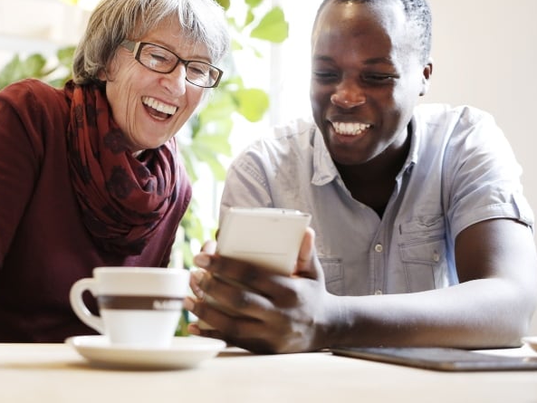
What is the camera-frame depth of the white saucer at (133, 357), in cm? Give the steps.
Edge pixels: (70, 346), (226, 346)
Real size across the view ≈ 13.2 cm
Size in pixels = 226 - 70 = 156 px
Focal length ≈ 740 px
Distance = focal length * real size / size in pixels = 740 * 13.2 / 156 = 62.6 cm
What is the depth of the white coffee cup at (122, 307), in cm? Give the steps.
Edge pixels: (69, 293), (189, 293)
Real size across the view ≈ 11.1 cm
Size in pixels = 189 - 69 = 120 px
Distance = focal length * real size / size in pixels = 740 * 11.1 / 120 = 68.5 cm
